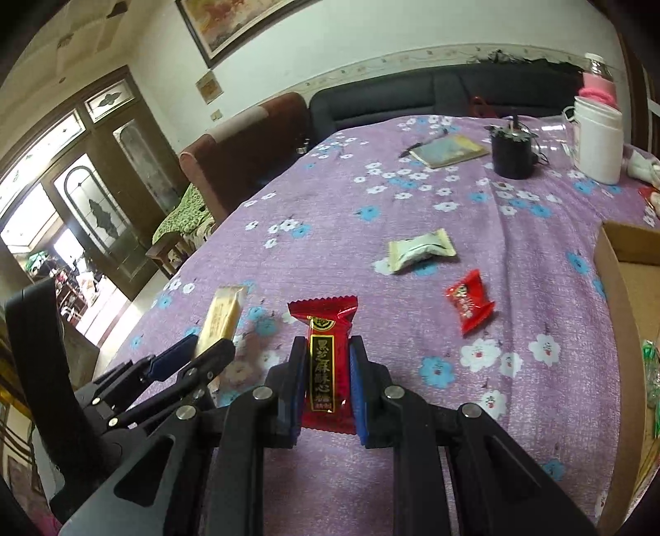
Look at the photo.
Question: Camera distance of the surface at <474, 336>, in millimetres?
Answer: 144 mm

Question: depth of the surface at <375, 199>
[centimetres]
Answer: 29.9 cm

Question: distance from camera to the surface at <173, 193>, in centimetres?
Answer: 272.9 cm

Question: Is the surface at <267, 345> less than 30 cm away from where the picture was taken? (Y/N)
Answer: Y

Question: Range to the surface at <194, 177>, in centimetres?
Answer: 114.8 cm

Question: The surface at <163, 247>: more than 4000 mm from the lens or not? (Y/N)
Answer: N

